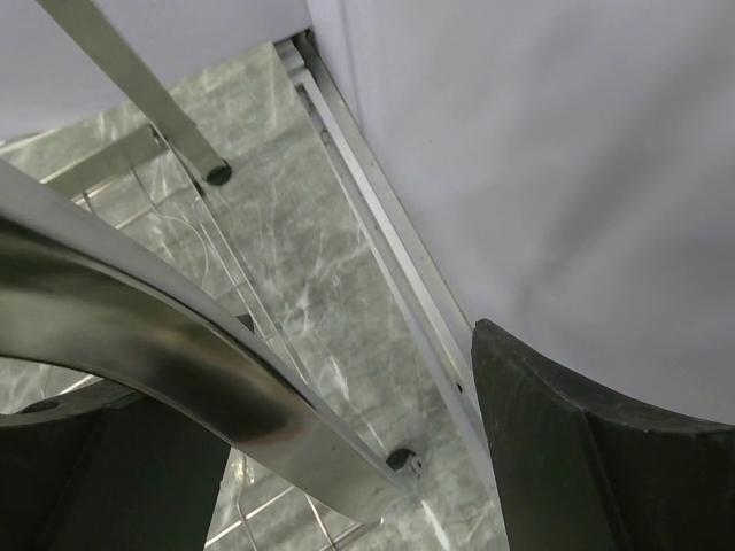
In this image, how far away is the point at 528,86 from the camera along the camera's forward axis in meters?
0.142

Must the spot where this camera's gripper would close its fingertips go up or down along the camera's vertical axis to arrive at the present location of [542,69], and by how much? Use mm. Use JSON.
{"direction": "up", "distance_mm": 79}

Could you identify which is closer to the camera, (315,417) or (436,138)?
(315,417)

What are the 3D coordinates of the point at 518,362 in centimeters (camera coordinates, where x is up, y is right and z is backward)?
(-2.0, 3.2, -10.2)

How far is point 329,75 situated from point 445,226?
8.43 inches

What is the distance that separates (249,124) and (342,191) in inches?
4.05

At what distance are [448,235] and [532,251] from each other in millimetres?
98

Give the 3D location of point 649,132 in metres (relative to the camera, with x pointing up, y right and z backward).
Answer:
(0.034, 0.065, -0.107)

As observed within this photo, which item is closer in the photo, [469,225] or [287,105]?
[469,225]

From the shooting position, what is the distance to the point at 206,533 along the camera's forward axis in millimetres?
110

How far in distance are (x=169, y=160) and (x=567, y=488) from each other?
38.7 cm

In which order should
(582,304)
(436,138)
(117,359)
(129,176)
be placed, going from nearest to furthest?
(117,359)
(582,304)
(436,138)
(129,176)

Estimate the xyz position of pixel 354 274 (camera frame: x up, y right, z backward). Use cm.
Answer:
(-0.1, -1.6, -33.4)

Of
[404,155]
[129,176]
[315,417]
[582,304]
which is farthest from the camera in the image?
[129,176]

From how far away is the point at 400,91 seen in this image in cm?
25.1

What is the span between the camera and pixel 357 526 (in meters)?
0.283

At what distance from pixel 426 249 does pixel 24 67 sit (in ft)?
1.137

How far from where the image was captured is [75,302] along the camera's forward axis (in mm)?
61

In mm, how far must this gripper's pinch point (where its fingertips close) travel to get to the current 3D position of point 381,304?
177

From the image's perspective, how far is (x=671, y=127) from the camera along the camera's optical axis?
0.331ft

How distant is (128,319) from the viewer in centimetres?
6.6

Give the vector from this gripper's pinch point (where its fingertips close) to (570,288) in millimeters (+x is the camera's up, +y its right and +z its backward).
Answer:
(12, 80, -25)

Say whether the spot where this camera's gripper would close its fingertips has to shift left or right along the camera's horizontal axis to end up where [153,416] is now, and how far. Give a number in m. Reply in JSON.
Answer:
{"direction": "left", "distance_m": 0.037}

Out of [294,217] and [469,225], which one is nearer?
[469,225]

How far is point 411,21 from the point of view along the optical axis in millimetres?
201

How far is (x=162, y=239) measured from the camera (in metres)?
0.354
